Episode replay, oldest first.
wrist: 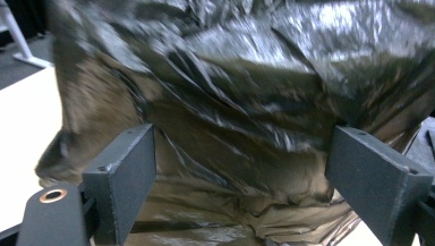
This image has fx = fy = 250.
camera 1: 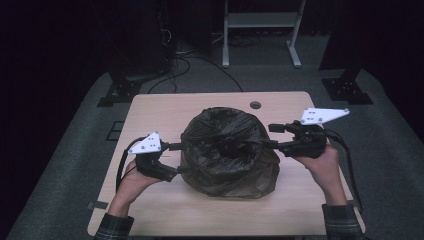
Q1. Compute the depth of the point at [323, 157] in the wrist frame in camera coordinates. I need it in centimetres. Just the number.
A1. 9.6

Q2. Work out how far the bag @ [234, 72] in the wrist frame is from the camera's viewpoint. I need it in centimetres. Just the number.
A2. 8.4

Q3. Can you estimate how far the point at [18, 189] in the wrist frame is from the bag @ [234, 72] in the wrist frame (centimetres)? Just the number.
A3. 30.1

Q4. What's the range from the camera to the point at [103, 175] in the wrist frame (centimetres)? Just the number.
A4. 6.4

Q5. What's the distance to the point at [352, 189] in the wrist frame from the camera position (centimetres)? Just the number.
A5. 8.3

